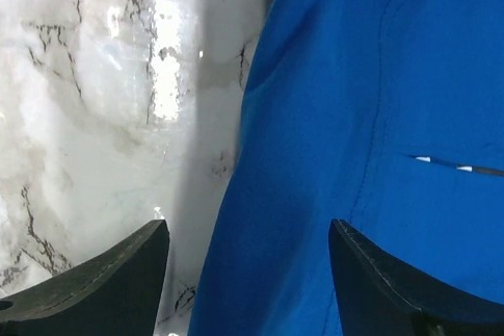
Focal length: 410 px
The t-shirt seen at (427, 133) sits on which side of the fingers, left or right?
Right
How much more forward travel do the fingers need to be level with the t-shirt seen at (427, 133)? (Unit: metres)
Approx. 0.081 metres
